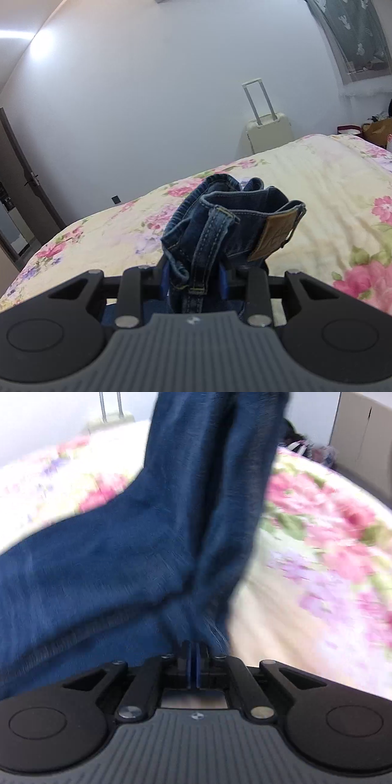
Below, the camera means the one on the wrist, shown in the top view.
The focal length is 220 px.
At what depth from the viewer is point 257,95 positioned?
5.331 feet

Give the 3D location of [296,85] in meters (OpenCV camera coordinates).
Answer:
(0.886, -0.983, 1.678)

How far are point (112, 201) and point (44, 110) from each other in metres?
1.320

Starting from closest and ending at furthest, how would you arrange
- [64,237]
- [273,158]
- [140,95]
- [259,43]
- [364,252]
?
[364,252]
[273,158]
[64,237]
[259,43]
[140,95]

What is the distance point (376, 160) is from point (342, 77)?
1652 millimetres

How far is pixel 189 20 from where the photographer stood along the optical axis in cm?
152.2

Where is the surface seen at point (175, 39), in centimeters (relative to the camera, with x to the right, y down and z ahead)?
(-17.0, -135.7, 161.5)

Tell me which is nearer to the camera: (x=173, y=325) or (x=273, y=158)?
(x=173, y=325)

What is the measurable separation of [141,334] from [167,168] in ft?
7.002

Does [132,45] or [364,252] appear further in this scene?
[132,45]

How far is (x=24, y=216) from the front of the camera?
8.005 ft

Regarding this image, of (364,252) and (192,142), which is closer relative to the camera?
(364,252)

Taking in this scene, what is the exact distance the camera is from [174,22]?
5.051ft

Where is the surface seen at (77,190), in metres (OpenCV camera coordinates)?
(-1.359, -0.075, 2.352)

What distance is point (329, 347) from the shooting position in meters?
0.040

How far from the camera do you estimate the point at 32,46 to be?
1.623 m

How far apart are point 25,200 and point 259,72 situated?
2.956 meters

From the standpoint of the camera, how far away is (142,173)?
7.202 feet

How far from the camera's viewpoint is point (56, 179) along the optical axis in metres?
2.323

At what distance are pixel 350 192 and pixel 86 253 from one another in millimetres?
893

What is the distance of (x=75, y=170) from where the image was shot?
2.248m

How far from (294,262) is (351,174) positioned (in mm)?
306

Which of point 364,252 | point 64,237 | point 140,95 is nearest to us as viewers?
point 364,252
